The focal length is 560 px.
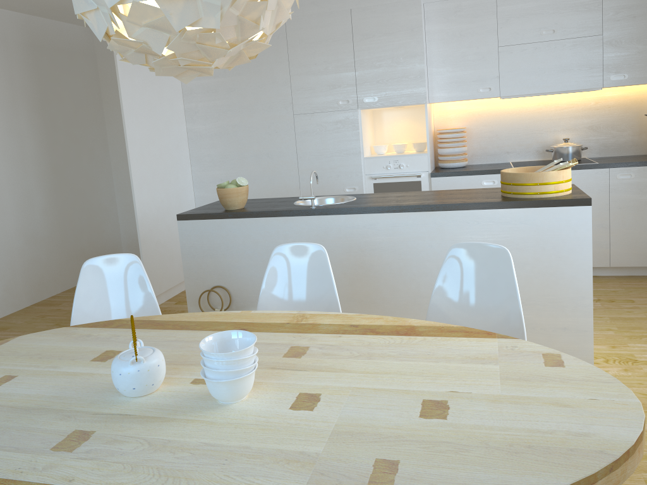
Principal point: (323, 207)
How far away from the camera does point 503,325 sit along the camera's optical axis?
221 centimetres

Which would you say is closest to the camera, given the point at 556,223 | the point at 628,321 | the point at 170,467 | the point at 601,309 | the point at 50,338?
the point at 170,467

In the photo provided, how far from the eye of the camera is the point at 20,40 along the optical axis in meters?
5.22

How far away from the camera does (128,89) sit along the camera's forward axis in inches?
179

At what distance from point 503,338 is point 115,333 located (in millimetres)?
1375

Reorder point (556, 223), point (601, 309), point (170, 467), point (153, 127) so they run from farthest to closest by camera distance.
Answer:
point (153, 127), point (601, 309), point (556, 223), point (170, 467)

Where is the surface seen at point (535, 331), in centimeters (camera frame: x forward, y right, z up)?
(304, 115, -68)

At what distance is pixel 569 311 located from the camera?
2.98 metres

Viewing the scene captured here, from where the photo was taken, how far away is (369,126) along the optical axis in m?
5.28

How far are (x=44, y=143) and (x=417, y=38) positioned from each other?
3.68 meters

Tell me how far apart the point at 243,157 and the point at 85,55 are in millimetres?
2304

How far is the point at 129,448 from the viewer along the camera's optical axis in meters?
1.29

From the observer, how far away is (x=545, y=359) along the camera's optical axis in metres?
1.57

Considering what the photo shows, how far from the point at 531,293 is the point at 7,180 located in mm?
4487

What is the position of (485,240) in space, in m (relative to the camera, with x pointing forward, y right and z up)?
(3.04, 0.88, -0.18)

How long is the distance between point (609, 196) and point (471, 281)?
9.14 feet

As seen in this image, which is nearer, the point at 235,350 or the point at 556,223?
the point at 235,350

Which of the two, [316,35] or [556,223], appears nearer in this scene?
[556,223]

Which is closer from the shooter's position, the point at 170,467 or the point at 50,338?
the point at 170,467

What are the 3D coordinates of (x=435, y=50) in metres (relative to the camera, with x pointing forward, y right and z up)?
(4.86, 0.97, 1.37)

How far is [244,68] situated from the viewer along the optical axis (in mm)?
5150

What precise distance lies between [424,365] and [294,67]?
3862mm

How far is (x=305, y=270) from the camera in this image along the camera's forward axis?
2.58m
